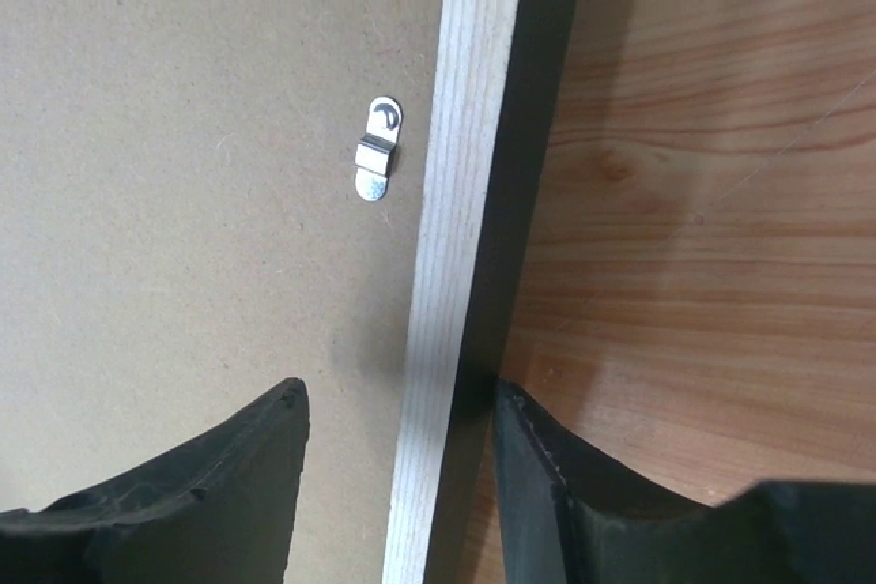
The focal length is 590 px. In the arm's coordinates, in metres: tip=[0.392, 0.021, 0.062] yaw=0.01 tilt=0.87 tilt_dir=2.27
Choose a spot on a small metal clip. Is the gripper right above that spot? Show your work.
Small metal clip: at (384, 121)
Spot straight below the gripper: (488, 350)
Offset right in the image ≈ -0.005 m
Offset up in the image ≈ 0.067 m
Image right, in the arm's axes = (cos(yaw), sin(yaw)) = (cos(0.01), sin(0.01)) = (1.000, 0.010)
Image up, in the arm's axes = (-sin(yaw), cos(yaw)) = (-0.010, 1.000)
Move = offset right × image right + offset up × image up = -0.005 × (1.000, 0.010) + 0.067 × (-0.010, 1.000) = (-0.006, 0.067) m
Target = tip + move = (0.392, 0.021) + (-0.006, 0.067) = (0.386, 0.088) m
Distance to move = √((-0.006)² + 0.067²) = 0.067 m
Lined up (within 0.02 m)? 0.067 ≥ 0.02, so no
